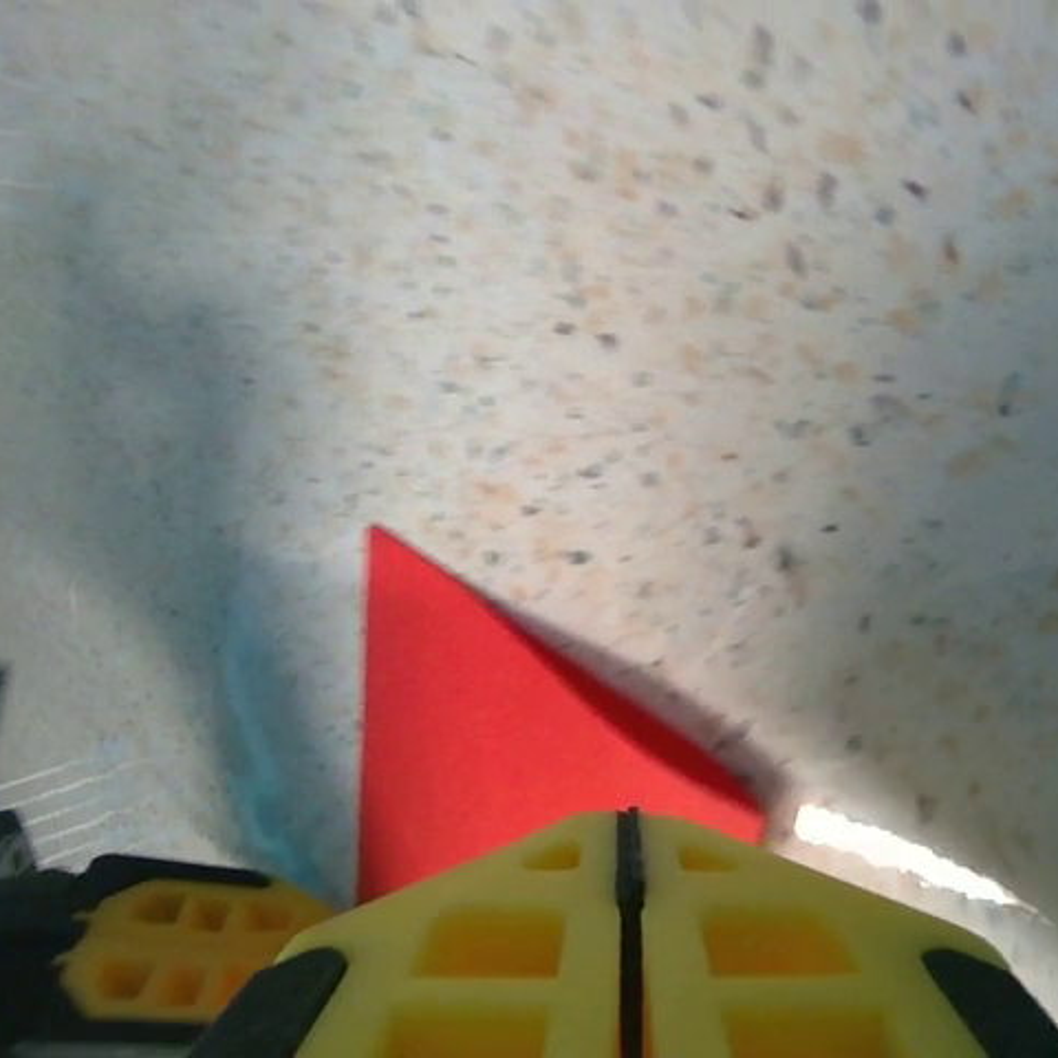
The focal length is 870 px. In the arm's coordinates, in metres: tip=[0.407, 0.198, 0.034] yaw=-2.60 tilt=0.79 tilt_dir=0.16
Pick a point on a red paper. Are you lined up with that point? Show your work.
Red paper: pixel (494, 739)
Where the gripper would land if it went straight down: (745, 790)
Error right in the picture ≈ -0.052 m
Error up in the picture ≈ -0.009 m, after correcting for the viewing angle (in raw pixels, the point is above the landing spot)
Picture right, in the arm's axes = (cos(yaw), sin(yaw)) = (cos(-2.60), sin(-2.60)) = (-0.857, -0.516)
Picture up, in the arm's axes = (-sin(yaw), cos(yaw)) = (0.516, -0.857)
Move = error right * picture right + error up * picture up = -0.052 * (-0.857, -0.516) + (-0.009) * (0.516, -0.857) = (0.040, 0.035) m
Goal = tip + move = (0.407, 0.198) + (0.040, 0.035) = (0.447, 0.233) m
Distance to move = sqrt(0.040^2 + 0.035^2) = 0.053 m
Lined up (within 0.02 m)? 0.053 >= 0.02, so no
